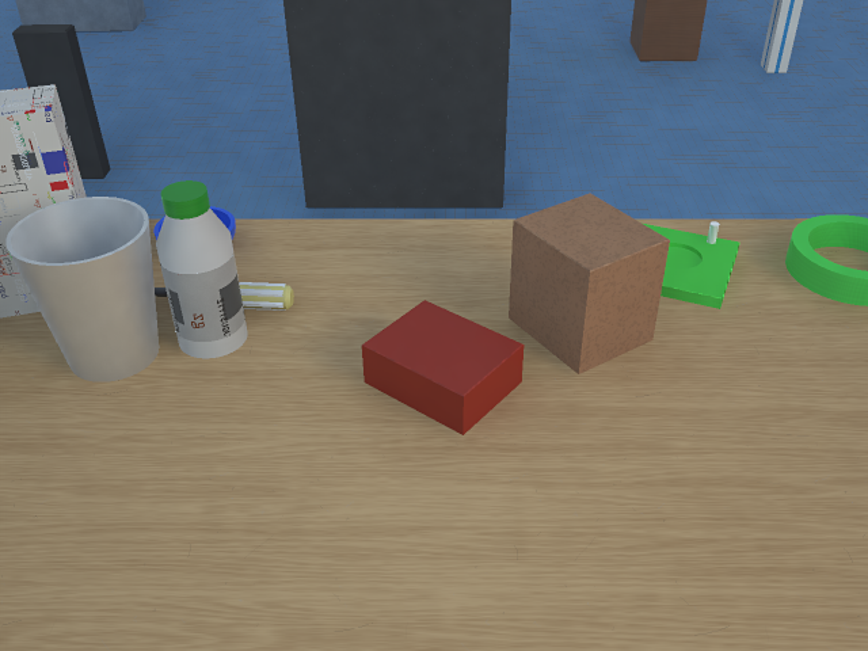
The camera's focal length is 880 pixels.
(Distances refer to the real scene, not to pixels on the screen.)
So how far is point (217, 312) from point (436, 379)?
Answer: 17 centimetres
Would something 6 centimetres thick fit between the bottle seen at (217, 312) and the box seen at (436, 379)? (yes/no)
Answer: yes
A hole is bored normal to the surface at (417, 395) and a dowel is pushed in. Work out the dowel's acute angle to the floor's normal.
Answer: 90 deg
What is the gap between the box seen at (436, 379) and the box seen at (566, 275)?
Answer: 4 centimetres
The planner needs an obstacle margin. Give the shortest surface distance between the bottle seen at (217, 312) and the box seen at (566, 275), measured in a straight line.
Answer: 20 centimetres
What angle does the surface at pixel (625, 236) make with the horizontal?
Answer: 0 deg
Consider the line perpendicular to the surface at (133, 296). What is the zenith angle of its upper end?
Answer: 83 deg
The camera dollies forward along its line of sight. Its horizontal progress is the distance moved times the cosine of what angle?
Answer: 36 deg
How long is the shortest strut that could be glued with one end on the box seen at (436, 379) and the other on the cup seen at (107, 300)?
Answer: 15 centimetres
